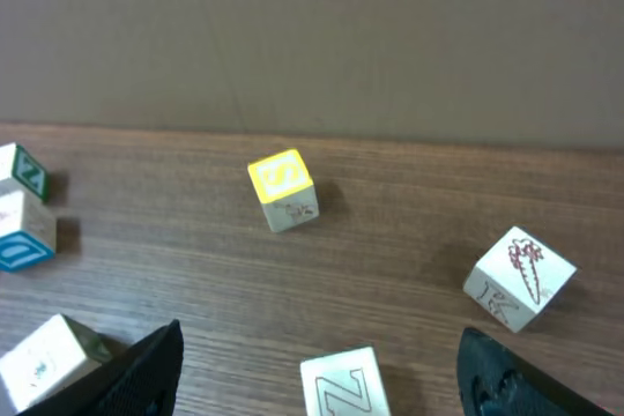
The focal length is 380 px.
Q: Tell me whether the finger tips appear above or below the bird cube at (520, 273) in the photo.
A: below
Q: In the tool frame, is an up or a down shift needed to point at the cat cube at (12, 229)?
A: down
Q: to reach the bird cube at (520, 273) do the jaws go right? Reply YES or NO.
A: YES
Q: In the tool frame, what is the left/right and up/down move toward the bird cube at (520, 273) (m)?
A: 0.085 metres right, 0.021 metres down
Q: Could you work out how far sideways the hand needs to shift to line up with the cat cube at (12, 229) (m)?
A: 0.169 metres left
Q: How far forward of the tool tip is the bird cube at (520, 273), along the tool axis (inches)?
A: roughly 2.4 inches
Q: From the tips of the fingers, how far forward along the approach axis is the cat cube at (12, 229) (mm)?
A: roughly 106 millimetres
